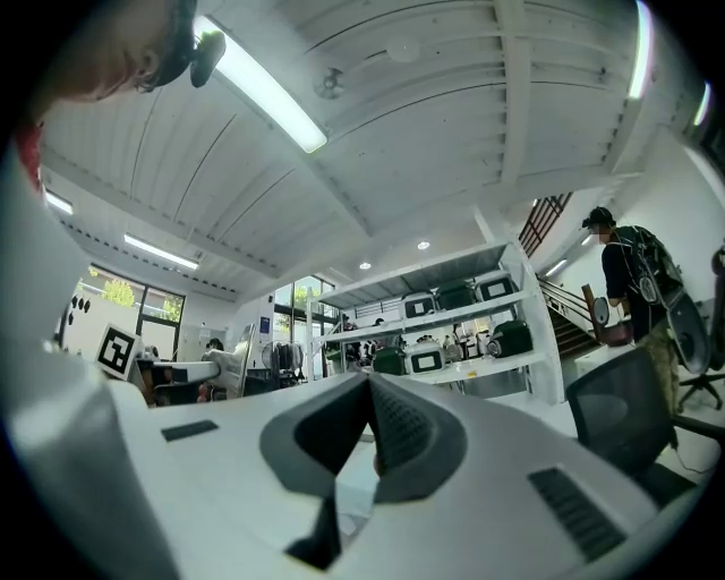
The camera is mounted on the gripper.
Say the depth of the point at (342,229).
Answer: 236.9 cm.
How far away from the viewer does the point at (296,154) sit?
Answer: 112.7 cm.
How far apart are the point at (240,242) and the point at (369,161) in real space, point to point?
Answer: 221.0 cm.
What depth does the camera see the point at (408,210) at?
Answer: 215.1 cm.
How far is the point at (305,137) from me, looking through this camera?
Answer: 89.5 cm.
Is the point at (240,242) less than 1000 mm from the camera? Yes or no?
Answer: No.
